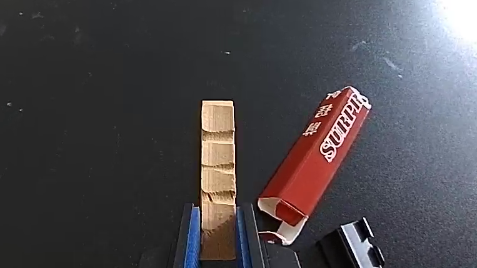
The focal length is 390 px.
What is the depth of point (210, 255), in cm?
11.8
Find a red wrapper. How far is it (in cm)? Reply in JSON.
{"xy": [301, 178], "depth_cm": 16.8}
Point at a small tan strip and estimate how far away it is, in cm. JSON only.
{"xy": [218, 187], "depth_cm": 12.9}
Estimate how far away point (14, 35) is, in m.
0.217
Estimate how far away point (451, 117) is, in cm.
21.0
